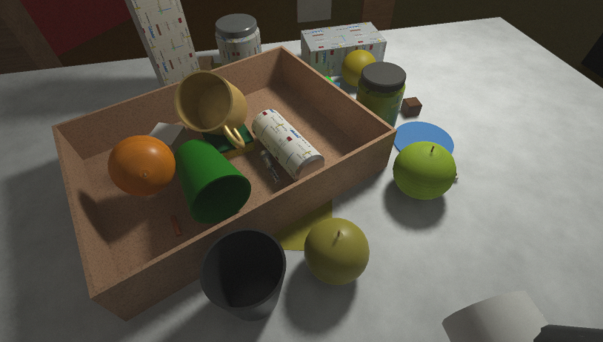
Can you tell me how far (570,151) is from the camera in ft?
1.645

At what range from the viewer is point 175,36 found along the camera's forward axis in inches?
20.64

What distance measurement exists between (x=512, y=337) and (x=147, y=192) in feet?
1.259

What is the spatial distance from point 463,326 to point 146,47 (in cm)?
61.3

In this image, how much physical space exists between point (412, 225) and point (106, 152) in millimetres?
497

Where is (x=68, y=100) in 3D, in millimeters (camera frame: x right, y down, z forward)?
(-470, -142, 618)

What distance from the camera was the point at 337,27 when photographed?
664mm

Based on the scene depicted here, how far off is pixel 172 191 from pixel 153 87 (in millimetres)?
300

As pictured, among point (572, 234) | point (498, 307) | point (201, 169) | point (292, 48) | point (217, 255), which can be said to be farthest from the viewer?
point (292, 48)

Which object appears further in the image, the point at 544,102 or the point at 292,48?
the point at 292,48

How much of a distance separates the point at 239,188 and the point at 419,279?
0.843 ft

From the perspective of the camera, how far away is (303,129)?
542mm

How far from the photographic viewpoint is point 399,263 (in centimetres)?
38.2

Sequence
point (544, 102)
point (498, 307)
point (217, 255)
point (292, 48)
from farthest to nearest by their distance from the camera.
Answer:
1. point (292, 48)
2. point (544, 102)
3. point (217, 255)
4. point (498, 307)

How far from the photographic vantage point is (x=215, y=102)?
494mm

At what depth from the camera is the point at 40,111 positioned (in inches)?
23.45

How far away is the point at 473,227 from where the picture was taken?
0.414 metres

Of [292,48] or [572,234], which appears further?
[292,48]

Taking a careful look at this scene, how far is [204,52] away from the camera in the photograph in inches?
28.90

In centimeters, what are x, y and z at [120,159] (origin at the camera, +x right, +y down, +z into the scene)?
(-21.5, -1.3, 36.3)

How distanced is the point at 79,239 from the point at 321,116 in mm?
402

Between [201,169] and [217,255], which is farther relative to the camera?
[201,169]

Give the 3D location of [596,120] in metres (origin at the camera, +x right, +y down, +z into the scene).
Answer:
(0.517, -0.088, 0.549)
